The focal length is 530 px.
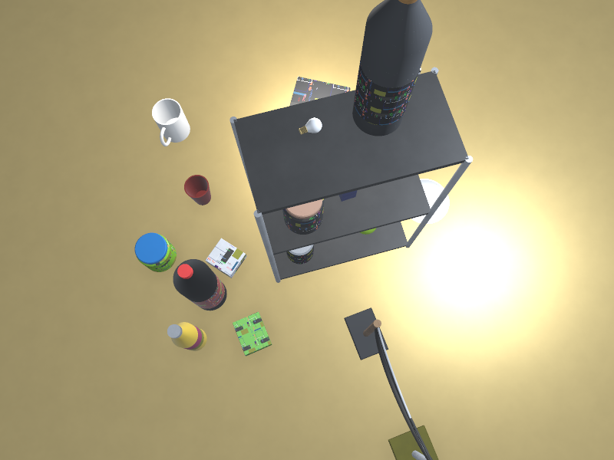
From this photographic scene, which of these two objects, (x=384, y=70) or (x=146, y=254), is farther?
(x=146, y=254)

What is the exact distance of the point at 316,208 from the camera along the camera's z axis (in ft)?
3.453

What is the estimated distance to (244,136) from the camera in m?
0.915

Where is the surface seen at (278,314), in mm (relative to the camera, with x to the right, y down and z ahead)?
(-77, 226, 1418)

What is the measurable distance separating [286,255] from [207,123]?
0.469 metres

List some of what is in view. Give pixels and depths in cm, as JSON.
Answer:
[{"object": "mug", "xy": [169, 115], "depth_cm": 155.4}, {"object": "box", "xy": [226, 257], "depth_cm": 143.2}]

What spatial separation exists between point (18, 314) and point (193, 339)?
527 millimetres

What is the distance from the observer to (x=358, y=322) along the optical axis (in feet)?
4.580

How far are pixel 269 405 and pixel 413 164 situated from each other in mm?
770

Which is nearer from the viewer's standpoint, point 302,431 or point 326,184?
point 326,184

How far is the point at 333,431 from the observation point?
4.383 ft

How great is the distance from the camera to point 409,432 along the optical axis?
1320 mm

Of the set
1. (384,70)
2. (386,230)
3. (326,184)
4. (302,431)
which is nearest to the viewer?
(384,70)

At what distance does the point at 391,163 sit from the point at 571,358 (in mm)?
853

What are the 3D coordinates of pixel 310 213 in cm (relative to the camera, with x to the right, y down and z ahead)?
(0.7, -3.3, 105.0)

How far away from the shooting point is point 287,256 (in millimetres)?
1449

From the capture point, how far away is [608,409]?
53.02 inches

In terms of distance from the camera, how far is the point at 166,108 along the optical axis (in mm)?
1518
